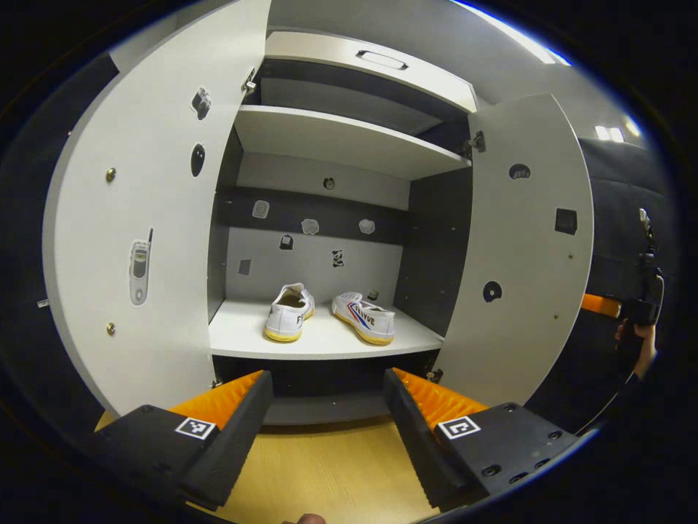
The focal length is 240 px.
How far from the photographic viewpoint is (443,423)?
6.9 centimetres

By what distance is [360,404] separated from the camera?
445mm

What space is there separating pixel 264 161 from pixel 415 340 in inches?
23.86

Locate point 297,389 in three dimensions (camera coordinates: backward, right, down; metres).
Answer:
(-0.468, -0.115, 0.347)

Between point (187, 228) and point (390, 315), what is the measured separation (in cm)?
34.5

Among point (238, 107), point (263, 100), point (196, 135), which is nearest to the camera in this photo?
point (196, 135)

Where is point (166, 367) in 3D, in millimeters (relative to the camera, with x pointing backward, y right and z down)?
(-138, -158, 106)

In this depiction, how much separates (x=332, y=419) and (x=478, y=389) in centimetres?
30.0

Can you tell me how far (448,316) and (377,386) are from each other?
0.28 meters

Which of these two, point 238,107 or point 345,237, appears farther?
point 345,237

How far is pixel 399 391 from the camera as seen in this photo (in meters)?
0.11

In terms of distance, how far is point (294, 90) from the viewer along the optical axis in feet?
1.35

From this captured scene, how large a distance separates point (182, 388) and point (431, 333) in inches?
19.14

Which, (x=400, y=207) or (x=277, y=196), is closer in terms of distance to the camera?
(x=277, y=196)

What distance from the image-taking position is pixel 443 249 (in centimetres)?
50.8

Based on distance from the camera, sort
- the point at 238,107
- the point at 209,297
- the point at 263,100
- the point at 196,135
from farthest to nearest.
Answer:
the point at 263,100
the point at 209,297
the point at 238,107
the point at 196,135

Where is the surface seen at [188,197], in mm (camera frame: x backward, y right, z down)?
(-178, -153, -73)

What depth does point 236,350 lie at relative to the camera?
0.31 meters

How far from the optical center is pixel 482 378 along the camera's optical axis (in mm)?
322

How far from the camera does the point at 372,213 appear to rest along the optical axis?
63.2cm

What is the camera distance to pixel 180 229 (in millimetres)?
175

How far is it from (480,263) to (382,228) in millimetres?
315
